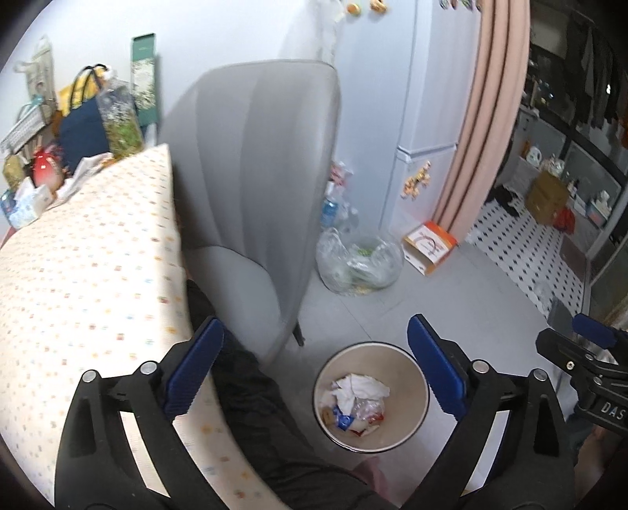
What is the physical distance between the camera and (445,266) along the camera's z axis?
1.158 m

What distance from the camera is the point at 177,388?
63 millimetres

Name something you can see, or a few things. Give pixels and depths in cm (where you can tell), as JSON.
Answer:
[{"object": "white fridge", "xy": [416, 118], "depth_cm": 65.4}, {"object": "orange-white box", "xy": [430, 245], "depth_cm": 111.5}, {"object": "dotted cloth", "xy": [79, 267]}, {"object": "grey chair", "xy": [259, 188], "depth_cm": 45.9}, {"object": "round cream waste bin", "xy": [416, 392], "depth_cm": 43.4}]

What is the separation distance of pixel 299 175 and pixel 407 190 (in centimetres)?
68.9

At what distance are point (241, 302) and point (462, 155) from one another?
3.743ft

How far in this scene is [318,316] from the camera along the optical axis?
0.966 metres

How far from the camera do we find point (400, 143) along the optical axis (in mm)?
761

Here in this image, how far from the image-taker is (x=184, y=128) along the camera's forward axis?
1.479 ft

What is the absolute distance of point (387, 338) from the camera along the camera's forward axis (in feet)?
2.951

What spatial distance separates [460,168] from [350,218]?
63.0cm

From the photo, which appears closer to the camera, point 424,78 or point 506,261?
point 424,78

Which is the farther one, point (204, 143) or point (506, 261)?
point (506, 261)

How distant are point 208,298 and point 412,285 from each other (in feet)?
3.002

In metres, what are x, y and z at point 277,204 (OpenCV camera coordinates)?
(-0.065, -0.083, 0.422)

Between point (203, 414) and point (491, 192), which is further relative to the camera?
point (491, 192)

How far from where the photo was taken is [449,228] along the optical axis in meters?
1.197

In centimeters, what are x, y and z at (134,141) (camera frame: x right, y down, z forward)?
(-41.5, -25.3, 39.9)

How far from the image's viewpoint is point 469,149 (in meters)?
0.892
